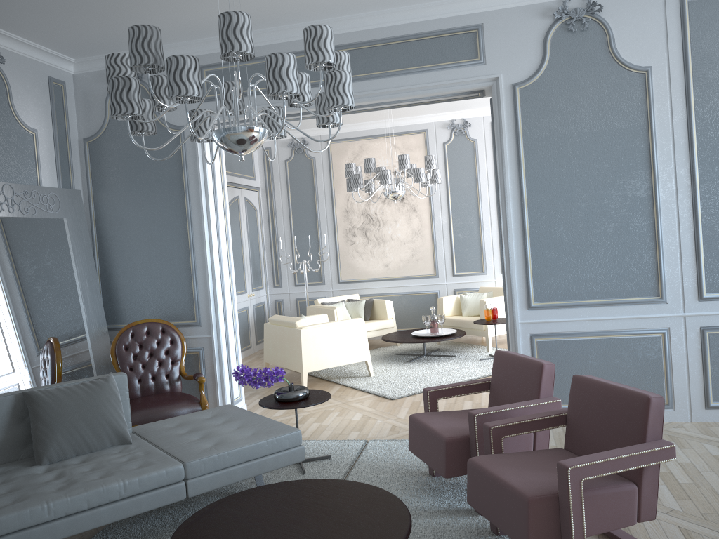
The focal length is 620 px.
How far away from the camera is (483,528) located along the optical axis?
8.63ft

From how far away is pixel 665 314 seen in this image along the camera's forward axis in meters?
3.81

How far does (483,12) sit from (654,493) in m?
2.99

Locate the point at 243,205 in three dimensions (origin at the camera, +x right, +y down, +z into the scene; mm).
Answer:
(-1418, -655, 7643)

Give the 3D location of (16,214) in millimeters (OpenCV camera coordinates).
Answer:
(-2147, -277, 3896)

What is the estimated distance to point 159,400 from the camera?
13.3 feet

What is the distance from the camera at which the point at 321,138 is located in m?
7.99

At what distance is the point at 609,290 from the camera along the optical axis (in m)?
3.88

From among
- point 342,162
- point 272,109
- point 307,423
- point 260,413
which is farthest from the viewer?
point 342,162

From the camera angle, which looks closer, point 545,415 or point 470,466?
point 470,466

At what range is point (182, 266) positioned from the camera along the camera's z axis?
4505mm

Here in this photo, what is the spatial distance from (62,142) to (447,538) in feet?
12.2

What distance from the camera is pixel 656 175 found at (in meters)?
3.78

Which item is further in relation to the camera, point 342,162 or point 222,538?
point 342,162

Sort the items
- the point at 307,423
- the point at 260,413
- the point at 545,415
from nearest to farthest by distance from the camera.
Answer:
the point at 545,415
the point at 307,423
the point at 260,413

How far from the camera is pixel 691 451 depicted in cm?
333

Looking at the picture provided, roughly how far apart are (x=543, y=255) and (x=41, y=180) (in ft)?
11.1

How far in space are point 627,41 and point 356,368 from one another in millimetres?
3778

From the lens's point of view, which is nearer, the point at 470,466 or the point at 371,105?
the point at 470,466

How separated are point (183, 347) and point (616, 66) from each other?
341cm

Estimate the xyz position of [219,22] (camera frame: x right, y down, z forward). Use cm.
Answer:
(-47, -80, 211)

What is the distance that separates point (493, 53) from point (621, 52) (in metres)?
0.77

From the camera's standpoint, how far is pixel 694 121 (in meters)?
3.73
